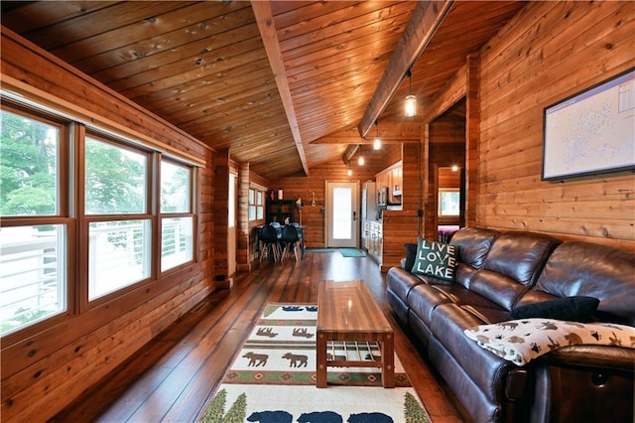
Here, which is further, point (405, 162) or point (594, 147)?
point (405, 162)

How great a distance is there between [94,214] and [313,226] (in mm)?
7073

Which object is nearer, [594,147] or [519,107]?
[594,147]

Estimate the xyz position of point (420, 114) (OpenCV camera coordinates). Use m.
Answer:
(1.91, -1.80, 5.21)

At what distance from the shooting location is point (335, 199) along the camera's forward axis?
8914mm

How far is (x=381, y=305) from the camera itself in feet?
11.5

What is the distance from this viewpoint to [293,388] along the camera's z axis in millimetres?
1843

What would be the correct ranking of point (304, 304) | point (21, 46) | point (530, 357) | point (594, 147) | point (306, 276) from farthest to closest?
1. point (306, 276)
2. point (304, 304)
3. point (594, 147)
4. point (21, 46)
5. point (530, 357)

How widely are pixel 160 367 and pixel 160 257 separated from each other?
104 centimetres

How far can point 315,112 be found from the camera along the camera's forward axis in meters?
4.00

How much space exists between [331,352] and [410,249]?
5.15 ft

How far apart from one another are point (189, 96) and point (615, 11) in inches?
122

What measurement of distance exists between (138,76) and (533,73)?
3.31 metres

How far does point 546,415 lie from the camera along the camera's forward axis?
1.20m

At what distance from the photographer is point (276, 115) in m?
3.53

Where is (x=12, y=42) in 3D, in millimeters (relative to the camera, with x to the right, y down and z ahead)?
(-1452, -805, 1335)

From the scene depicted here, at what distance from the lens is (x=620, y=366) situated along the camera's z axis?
117 cm

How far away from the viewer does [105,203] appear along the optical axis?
2.12m

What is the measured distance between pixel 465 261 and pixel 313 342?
1762 mm

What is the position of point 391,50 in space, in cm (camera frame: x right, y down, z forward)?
(78, -170, 296)

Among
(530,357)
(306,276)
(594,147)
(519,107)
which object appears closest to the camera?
(530,357)

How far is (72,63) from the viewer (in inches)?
65.7

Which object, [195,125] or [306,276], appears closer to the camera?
[195,125]
